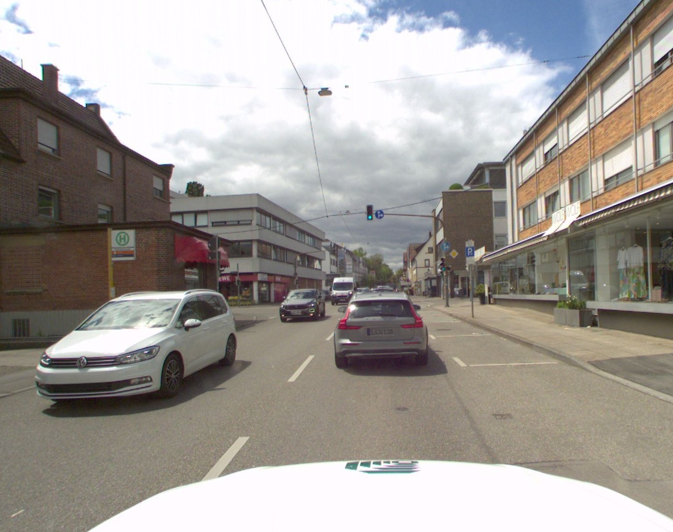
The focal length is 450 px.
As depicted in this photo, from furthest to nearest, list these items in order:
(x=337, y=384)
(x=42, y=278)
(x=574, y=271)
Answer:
(x=42, y=278) > (x=574, y=271) > (x=337, y=384)

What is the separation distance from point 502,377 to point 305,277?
62801 mm

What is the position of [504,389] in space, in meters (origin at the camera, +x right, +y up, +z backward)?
(2.53, -1.81, -6.39)

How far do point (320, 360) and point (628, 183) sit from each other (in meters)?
12.8

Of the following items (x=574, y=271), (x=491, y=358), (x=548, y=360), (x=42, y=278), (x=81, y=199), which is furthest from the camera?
(x=81, y=199)

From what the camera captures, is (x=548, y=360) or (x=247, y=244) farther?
(x=247, y=244)

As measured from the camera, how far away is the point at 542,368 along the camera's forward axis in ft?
25.8

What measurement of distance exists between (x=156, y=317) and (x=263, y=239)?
44.0m

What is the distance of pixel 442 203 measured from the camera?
45.4 meters

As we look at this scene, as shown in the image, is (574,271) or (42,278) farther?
(42,278)

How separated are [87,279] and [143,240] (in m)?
2.63

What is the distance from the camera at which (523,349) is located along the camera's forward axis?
10.1 m

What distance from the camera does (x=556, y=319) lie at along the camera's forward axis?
577 inches

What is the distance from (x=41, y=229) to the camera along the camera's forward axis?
1818 cm

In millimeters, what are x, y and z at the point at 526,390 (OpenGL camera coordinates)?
(2813, -1804, -6288)

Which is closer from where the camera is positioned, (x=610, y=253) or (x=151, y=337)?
(x=151, y=337)

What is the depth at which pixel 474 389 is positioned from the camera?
6.57 meters

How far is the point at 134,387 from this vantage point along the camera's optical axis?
6697 mm

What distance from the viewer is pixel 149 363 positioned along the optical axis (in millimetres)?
6809

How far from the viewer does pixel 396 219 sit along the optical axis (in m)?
28.8

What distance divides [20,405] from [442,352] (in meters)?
7.88

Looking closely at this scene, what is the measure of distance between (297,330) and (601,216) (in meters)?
10.9

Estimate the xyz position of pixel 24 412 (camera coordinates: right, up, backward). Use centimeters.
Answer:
(-427, -201, -651)
